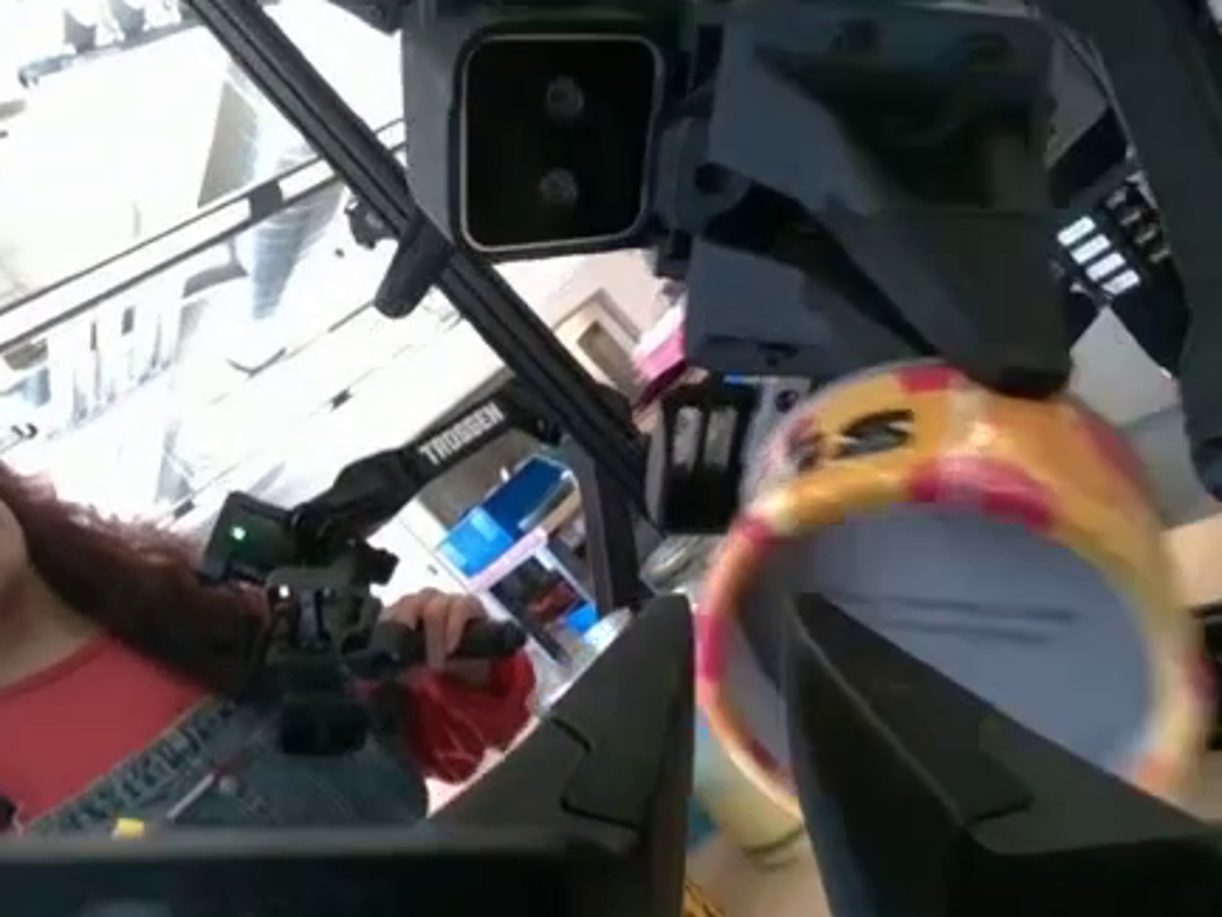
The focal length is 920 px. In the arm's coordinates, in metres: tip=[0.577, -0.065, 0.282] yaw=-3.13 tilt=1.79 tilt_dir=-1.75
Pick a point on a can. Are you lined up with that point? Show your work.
Can: pixel (960, 560)
Going straight down, the gripper lands at: (754, 637)
Offset right in the image ~ 0.025 m
Offset up in the image ~ 0.004 m
Image right, in the arm's axes = (cos(yaw), sin(yaw)) = (cos(-3.13), sin(-3.13)) = (-1.000, -0.012)
Image up, in the arm's axes = (-sin(yaw), cos(yaw)) = (0.012, -1.000)
Move = offset right * image right + offset up * image up = 0.025 * (-1.000, -0.012) + 0.004 * (0.012, -1.000) = (-0.025, -0.004) m
Target = tip + move = (0.577, -0.065) + (-0.025, -0.004) = (0.552, -0.069) m
Distance to move = sqrt((-0.025)**2 + (-0.004)**2) = 0.025 m
Lined up (within 0.02 m)? 0.025 >= 0.02, so no
